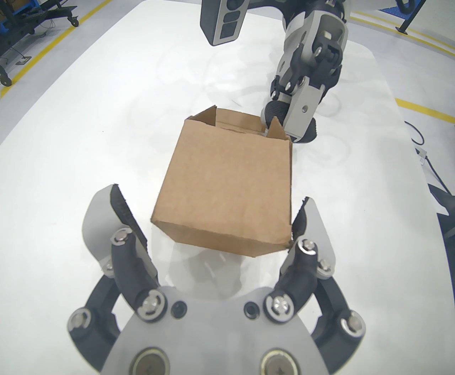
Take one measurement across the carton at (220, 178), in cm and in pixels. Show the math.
Real size ≈ 8.3 cm
Edge pixels: (167, 168), (291, 193)
Apparent size = sqrt((291 - 167)^2 + (193 - 168)^2) = 126 px
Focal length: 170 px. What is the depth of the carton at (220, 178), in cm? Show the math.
Distance from the camera = focal length * real size / apparent size = 170 * 8.3 / 126 = 11.2 cm
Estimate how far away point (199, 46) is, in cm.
31.5
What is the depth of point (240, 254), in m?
0.167
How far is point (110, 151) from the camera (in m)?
0.205
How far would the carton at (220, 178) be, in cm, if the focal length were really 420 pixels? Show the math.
Distance from the camera = focal length * real size / apparent size = 420 * 8.3 / 126 = 27.7 cm
